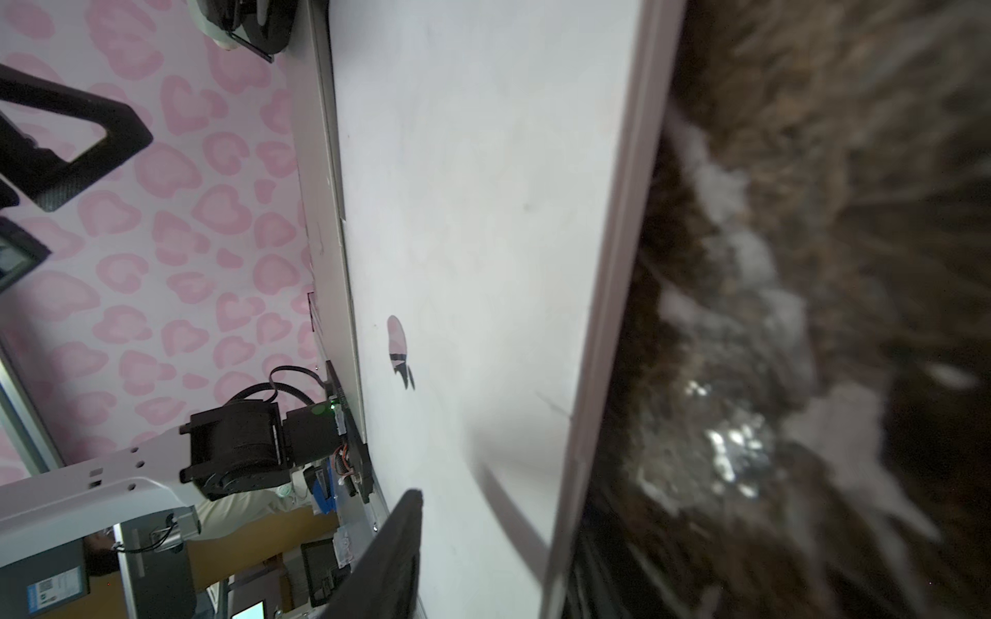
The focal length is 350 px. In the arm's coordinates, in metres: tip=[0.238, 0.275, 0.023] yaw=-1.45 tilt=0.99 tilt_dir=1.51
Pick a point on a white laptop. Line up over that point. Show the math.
White laptop: at (482, 213)
Where the gripper would land: (511, 499)
Error right in the image ≈ -0.008 m
Error up in the image ≈ 0.073 m
Image right, in the arm's axes = (cos(yaw), sin(yaw)) = (cos(-1.45), sin(-1.45)) = (0.121, -0.993)
Image up, in the arm's axes = (-sin(yaw), cos(yaw)) = (0.993, 0.121)
Move = error right × image right + error up × image up = -0.008 × (0.121, -0.993) + 0.073 × (0.993, 0.121) = (0.072, 0.017) m
Target = tip + move = (0.238, 0.275) + (0.072, 0.017) = (0.310, 0.292) m
Length of the move = √(0.072² + 0.017²) = 0.074 m
Lined up to begin with (within 0.02 m)? 0.074 ≥ 0.02, so no
